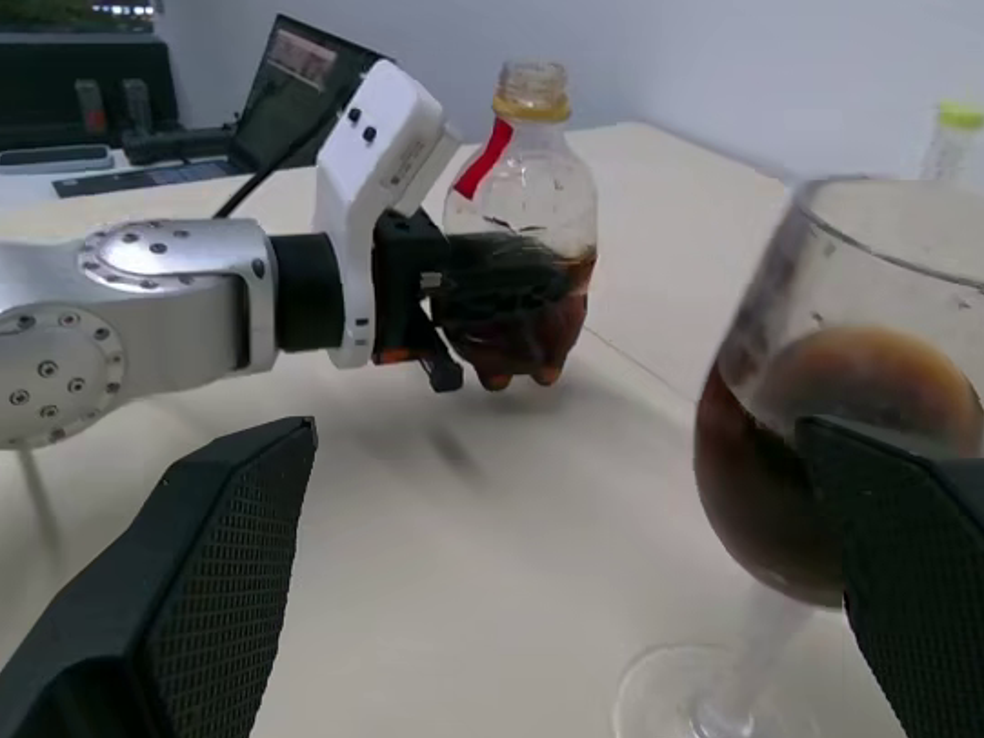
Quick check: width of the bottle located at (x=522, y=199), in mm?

72 mm

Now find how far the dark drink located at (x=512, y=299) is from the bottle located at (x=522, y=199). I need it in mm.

45 mm

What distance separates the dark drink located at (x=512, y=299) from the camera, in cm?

32.8 cm

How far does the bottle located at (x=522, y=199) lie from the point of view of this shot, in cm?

31.9 cm

